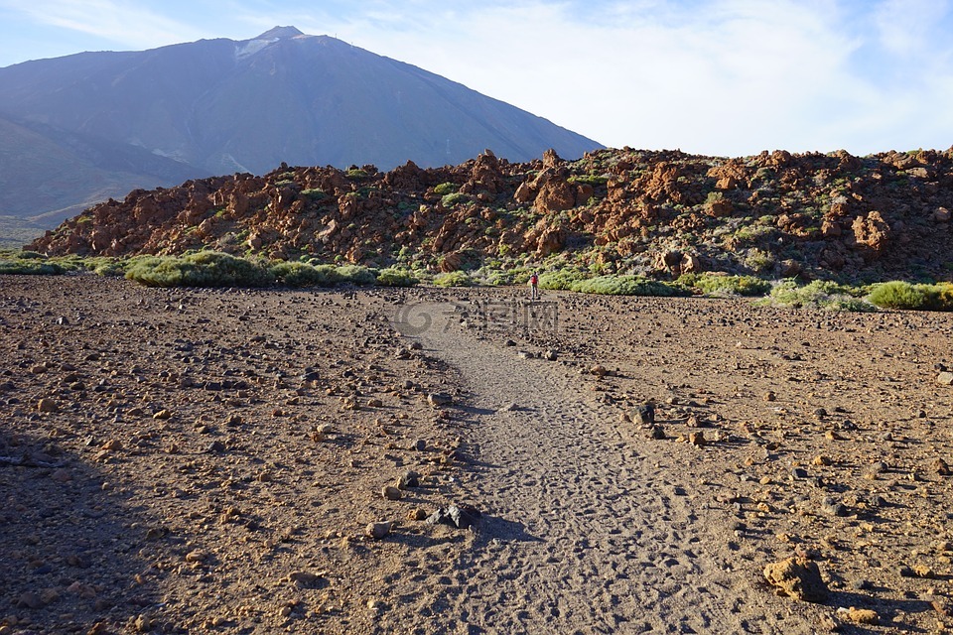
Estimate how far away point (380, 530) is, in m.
3.81
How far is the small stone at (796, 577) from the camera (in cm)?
326.8
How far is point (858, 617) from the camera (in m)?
3.04
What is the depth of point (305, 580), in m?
3.29
